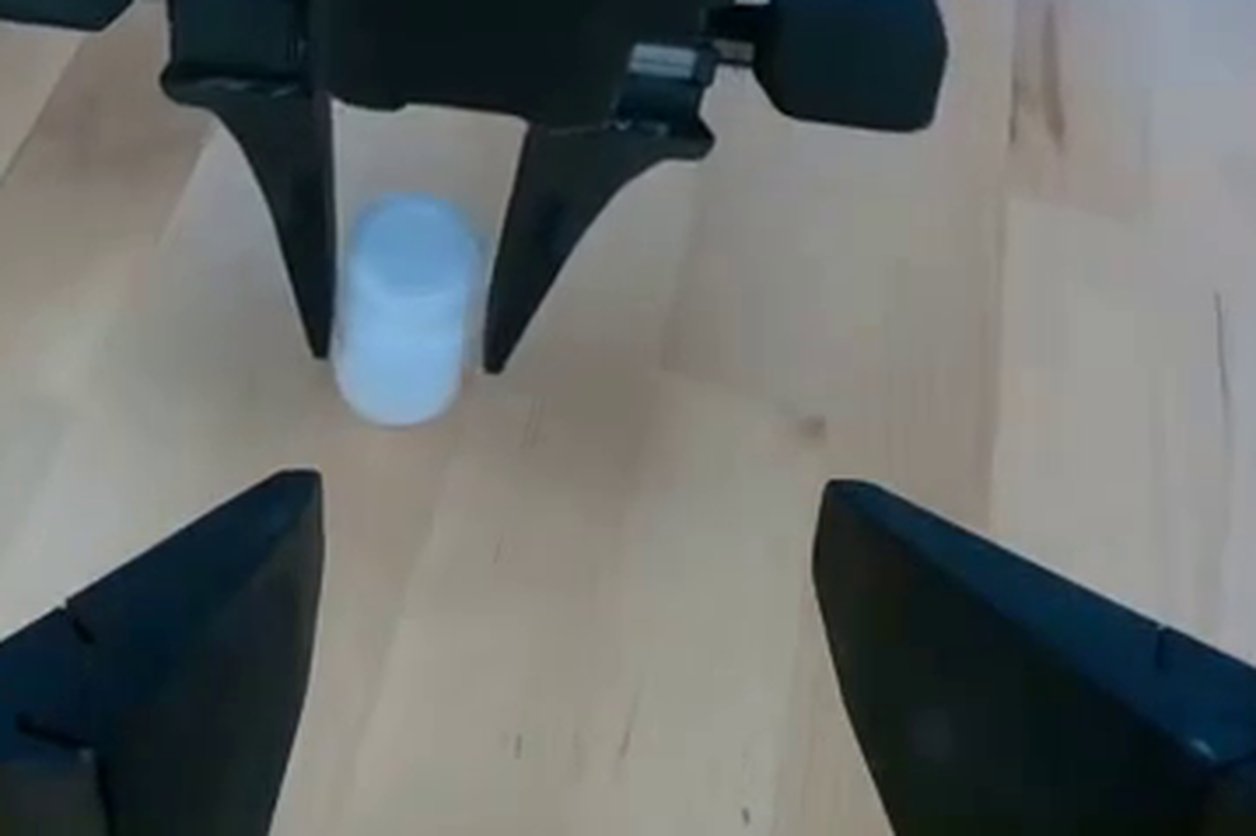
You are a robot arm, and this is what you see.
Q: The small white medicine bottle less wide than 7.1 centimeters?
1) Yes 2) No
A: 1
